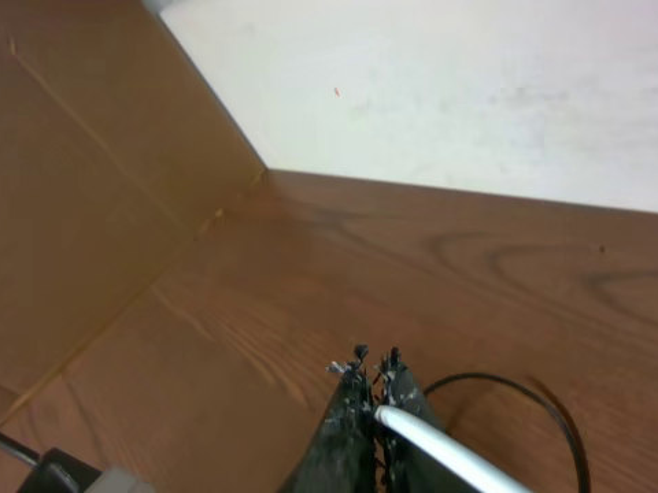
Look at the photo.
### Compute the depth of point <443, 373> in camera coordinates.
(A) 42.8 cm
(B) 83.4 cm
(C) 162.6 cm
(D) 316.8 cm
A

### camera to point <322, 208> distance pls
(A) 75.5 cm
(B) 128.3 cm
(C) 26.1 cm
(D) 44.4 cm
A

### How much distance separates the camera from point <272, 288>?
(A) 38.9 cm
(B) 66.7 cm
B

### For my depth test, please say which of point <58, 99> and point <595, 152> is the farther object.
(A) point <595, 152>
(B) point <58, 99>
B

### What's the range from the camera to point <280, 349>?
(A) 28.6 cm
(B) 112.2 cm
(C) 56.6 cm
(D) 222.2 cm
C

